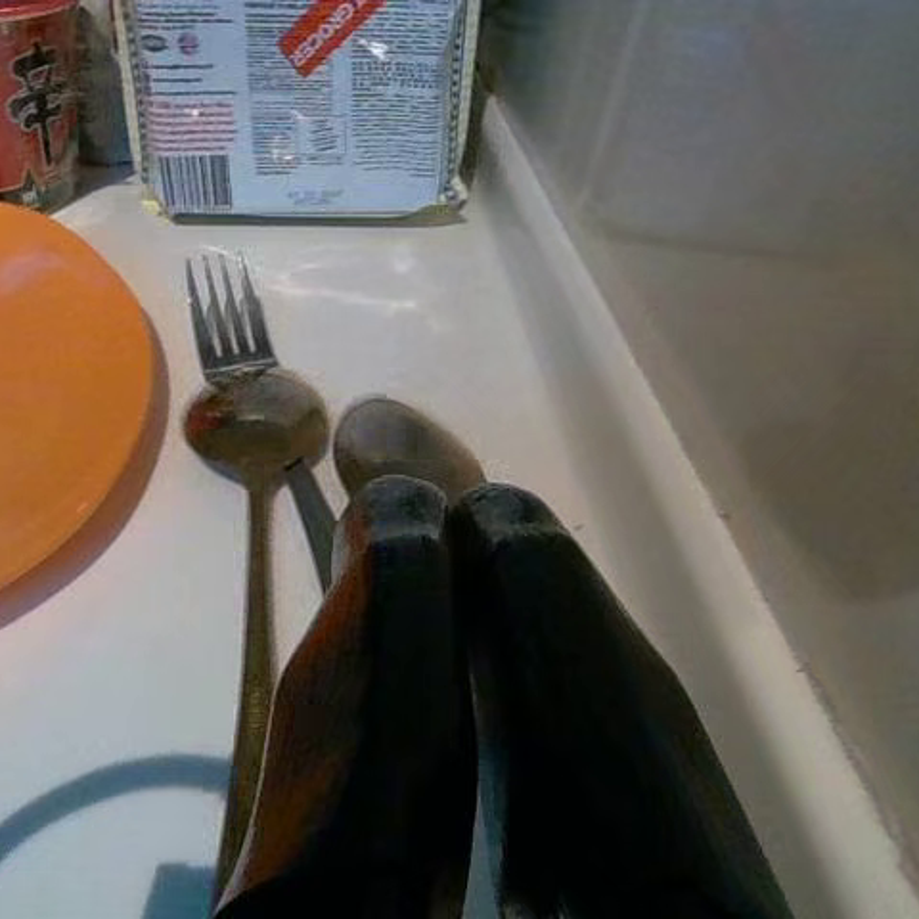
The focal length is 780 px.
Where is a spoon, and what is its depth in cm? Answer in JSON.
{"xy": [399, 441], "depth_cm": 23.3}
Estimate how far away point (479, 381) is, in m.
0.270
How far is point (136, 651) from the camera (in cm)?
17.4
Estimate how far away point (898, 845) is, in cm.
12.1
